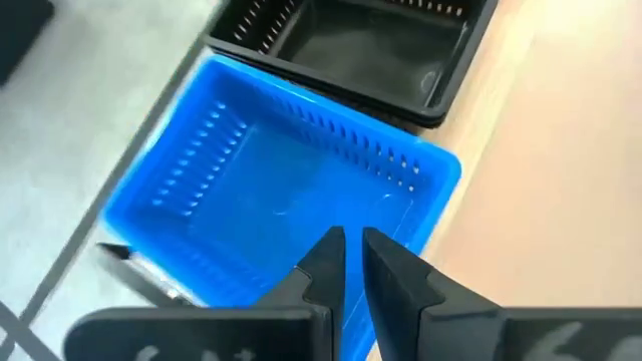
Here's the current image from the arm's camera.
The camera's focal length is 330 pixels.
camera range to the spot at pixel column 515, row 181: 0.35 meters.
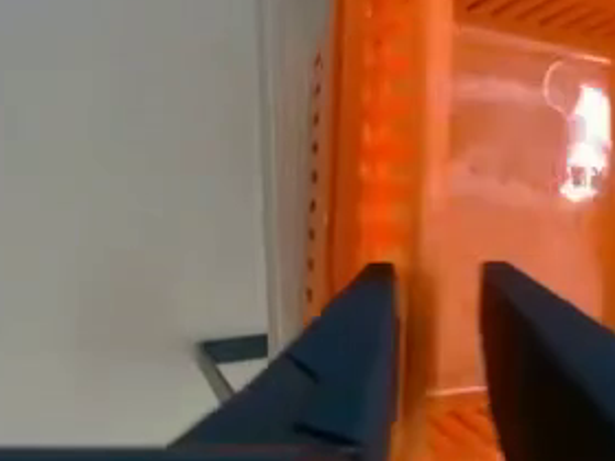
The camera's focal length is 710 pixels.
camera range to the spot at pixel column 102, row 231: 0.32 meters.
